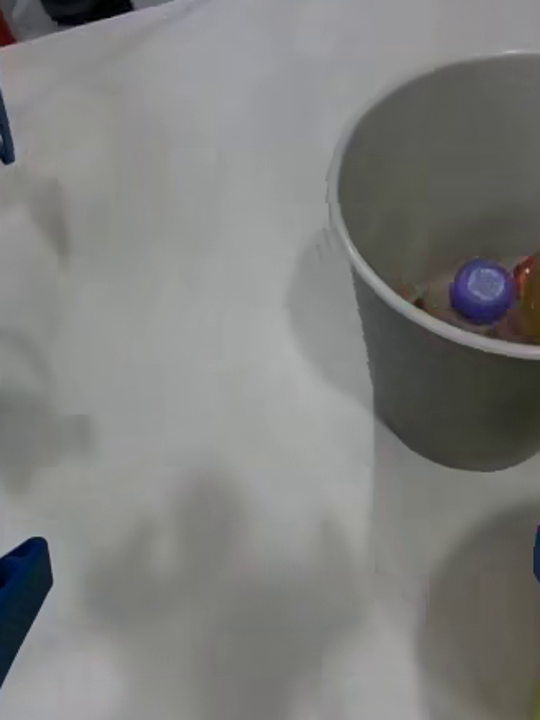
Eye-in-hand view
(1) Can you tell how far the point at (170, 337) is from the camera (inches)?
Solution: Somewhere near 22.3 in.
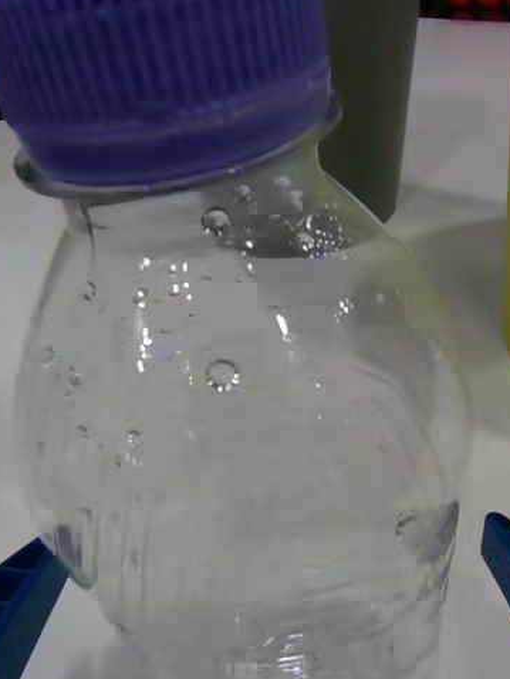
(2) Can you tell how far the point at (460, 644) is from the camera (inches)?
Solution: Somewhere near 7.2 in.
